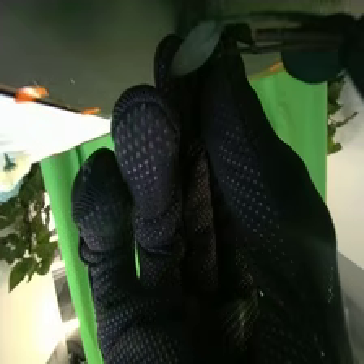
Is the surface at column 319, row 182 nearer the camera than the surface at column 345, row 160, or is it the reverse?
Answer:
the surface at column 319, row 182
distance from camera to the surface at column 44, row 171?
Answer:
1.21 metres
depth of the surface at column 25, row 260 relative to the surface at column 311, row 116, how much more
Answer:
1.10 metres
How far is the surface at column 332, row 94 from me, looking through this camera?
Answer:
2.35 metres
How far are the surface at column 332, row 94 and the surface at column 44, row 171 from each other?
Answer:
3.12 metres
Quick check: how far is the surface at column 311, row 116 from the surface at column 25, row 260?
Answer:
3.28 metres
If you measured straight from the surface at column 345, row 160 to the surface at column 44, row 220 with a ruler, what would you get?
Answer:
4.12 metres
